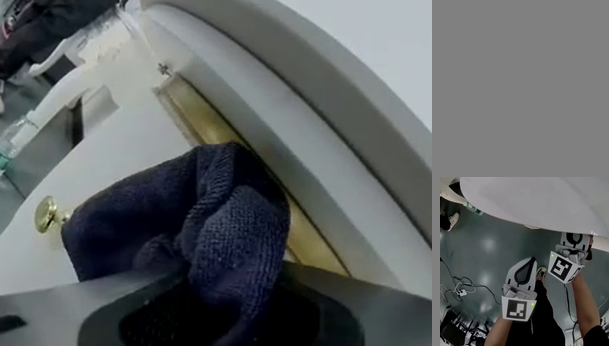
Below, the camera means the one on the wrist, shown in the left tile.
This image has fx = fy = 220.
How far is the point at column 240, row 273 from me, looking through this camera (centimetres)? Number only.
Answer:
7.6
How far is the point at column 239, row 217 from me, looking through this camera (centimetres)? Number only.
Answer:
8.2
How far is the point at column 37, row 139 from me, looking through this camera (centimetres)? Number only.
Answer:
92.5
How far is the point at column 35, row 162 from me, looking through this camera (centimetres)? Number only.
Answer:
83.2
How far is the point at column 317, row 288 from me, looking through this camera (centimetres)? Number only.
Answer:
6.8
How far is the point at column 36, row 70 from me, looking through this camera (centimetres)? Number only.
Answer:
107.9
